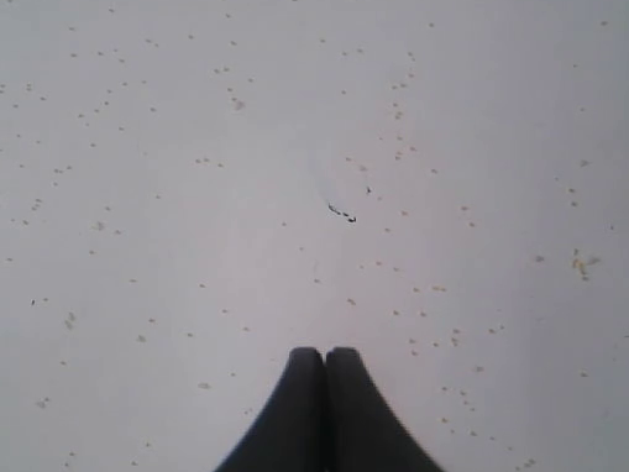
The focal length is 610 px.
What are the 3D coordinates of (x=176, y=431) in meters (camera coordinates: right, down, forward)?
(-0.066, 0.094, 0.294)

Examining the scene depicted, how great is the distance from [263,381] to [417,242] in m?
0.096

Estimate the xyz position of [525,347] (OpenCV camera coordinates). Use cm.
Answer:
(9.0, 4.8, 26.2)

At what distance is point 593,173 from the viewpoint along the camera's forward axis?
0.856 ft

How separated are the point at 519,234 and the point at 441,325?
52 millimetres

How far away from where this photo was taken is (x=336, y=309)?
281 mm

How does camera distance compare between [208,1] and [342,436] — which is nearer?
[342,436]

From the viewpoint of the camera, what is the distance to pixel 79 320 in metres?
0.310

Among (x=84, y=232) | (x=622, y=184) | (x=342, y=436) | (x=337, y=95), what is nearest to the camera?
(x=342, y=436)

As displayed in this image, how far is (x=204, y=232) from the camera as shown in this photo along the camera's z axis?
0.299 m

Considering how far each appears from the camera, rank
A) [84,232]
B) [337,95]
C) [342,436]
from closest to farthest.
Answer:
[342,436] < [337,95] < [84,232]

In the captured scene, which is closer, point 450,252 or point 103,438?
point 450,252

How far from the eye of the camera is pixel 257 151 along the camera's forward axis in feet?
0.971

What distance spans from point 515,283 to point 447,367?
0.047m

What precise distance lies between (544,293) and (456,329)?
0.131 ft

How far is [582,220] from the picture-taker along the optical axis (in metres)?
0.260

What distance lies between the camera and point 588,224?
260 millimetres

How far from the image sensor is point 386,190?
28.0cm

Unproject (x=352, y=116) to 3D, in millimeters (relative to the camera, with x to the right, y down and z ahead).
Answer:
(18, -56, 286)

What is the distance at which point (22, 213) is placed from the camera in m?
0.322

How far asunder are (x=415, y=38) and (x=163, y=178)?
14.0 cm

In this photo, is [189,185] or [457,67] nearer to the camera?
[457,67]

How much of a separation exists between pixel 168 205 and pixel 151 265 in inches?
1.21
